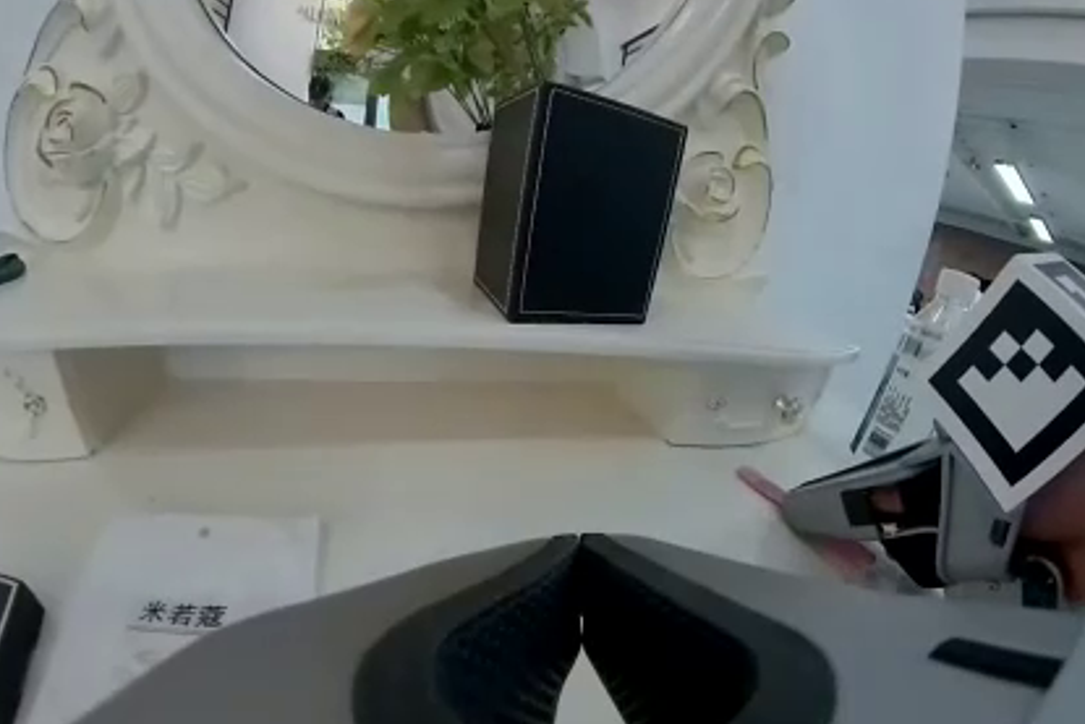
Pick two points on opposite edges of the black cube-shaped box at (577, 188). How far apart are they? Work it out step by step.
True size: about 11.7 cm
Opposite edges: (551, 322), (597, 94)
Apparent size = sqrt((597 - 551)^2 + (322 - 94)^2) = 233 px
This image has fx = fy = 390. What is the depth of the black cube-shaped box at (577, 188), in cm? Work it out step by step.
Distance from the camera = focal length * true size / apparent size = 390 * 11.7 / 233 = 19.6 cm
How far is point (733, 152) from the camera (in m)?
0.321
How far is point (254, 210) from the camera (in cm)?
21.9
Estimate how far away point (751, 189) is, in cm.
33.8
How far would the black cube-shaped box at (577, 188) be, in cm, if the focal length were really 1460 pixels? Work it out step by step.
Distance from the camera = focal length * true size / apparent size = 1460 * 11.7 / 233 = 73.3 cm
